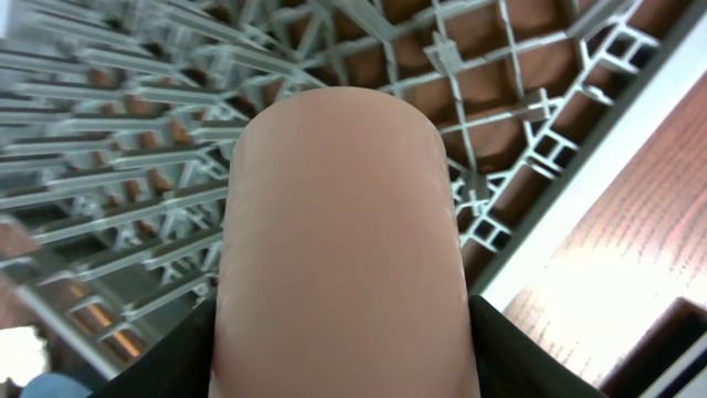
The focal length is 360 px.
Q1. Could you work out the distance between pixel (552, 271) and pixel (428, 160)?
A. 100 mm
B. 210 mm
A1. B. 210 mm

Q2. Is pixel (394, 42) farther from the camera than pixel (632, 102)?
A. No
B. Yes
A2. B. Yes

Q3. the camera and pixel (552, 271) more than 200 mm apart?
A. Yes
B. No
A3. A. Yes

Q4. What depth would a depth sensor at the camera report for pixel (556, 152)?
A. 120 mm
B. 66 mm
C. 219 mm
A4. C. 219 mm

Q5. Which has the lower depth value, pixel (428, 160) or pixel (165, 189)?
A. pixel (428, 160)
B. pixel (165, 189)
A5. A. pixel (428, 160)

